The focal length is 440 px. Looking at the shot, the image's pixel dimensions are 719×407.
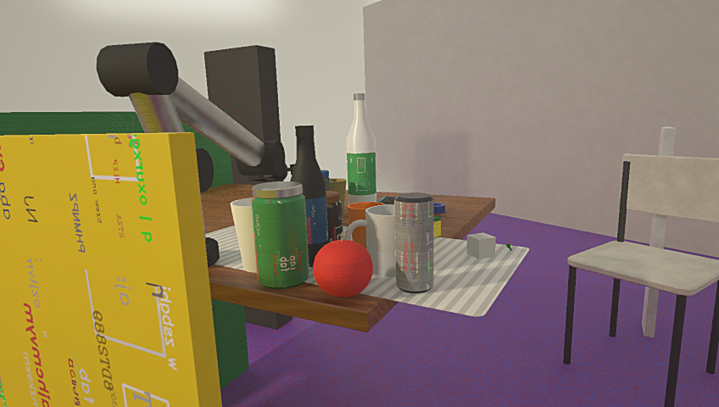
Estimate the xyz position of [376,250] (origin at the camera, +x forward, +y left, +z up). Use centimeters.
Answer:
(68.3, -2.7, -7.2)

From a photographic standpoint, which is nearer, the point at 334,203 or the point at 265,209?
the point at 265,209

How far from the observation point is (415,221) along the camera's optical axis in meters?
0.59

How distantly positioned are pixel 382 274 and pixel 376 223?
8.0cm

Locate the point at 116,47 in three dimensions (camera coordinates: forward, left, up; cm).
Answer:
(62.4, 34.1, 22.0)

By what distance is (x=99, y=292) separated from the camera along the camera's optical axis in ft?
1.11

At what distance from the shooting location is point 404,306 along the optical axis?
2.47 meters

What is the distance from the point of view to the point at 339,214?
867 mm

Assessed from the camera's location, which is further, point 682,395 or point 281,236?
point 682,395

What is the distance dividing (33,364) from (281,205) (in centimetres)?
31.7

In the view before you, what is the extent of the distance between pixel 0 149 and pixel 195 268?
0.22 meters

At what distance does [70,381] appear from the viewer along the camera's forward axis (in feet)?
1.26

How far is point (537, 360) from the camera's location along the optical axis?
189.5 cm

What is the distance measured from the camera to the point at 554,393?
1.67 meters

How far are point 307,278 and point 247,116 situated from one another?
1.57 m

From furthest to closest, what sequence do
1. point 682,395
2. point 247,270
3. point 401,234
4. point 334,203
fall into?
point 682,395, point 334,203, point 247,270, point 401,234

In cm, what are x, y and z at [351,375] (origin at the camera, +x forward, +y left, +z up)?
(183.3, 3.3, -70.9)

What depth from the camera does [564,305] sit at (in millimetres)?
2420

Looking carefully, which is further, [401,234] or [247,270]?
[247,270]

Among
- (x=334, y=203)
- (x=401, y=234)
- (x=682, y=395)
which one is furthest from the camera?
(x=682, y=395)

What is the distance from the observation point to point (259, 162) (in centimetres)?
89.3

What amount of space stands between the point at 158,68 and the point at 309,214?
306 millimetres

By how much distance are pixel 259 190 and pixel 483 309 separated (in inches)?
13.34
